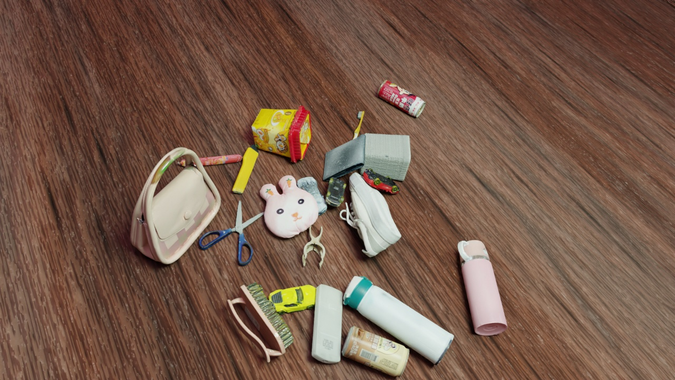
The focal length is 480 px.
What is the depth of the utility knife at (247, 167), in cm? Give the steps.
Edges: (254, 145), (236, 193)
Physical size parallel to the image plane ≈ 12.3 cm
Apparent size = √((254 - 236)² + (193 - 145)²) = 51 px
Distance from the camera = focal length · physical size / apparent size = 480 · 12.3 / 51 = 115.8 cm
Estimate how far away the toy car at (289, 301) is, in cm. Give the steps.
Edges: (268, 299), (316, 292)
Physical size parallel to the image plane ≈ 9.5 cm
Apparent size = √((316 - 268)² + (299 - 292)²) = 49 px
Distance from the camera = focal length · physical size / apparent size = 480 · 9.5 / 49 = 93.1 cm
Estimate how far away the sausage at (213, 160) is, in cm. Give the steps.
Edges: (177, 164), (242, 158)
Physical size parallel to the image plane ≈ 15.3 cm
Apparent size = √((242 - 177)² + (164 - 158)²) = 65 px
Distance from the camera = focal length · physical size / apparent size = 480 · 15.3 / 65 = 113.0 cm
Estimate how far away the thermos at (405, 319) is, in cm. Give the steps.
Edges: (347, 286), (446, 351)
Physical size parallel to the image plane ≈ 23.3 cm
Apparent size = √((446 - 347)² + (351 - 286)²) = 118 px
Distance from the camera = focal length · physical size / apparent size = 480 · 23.3 / 118 = 94.8 cm
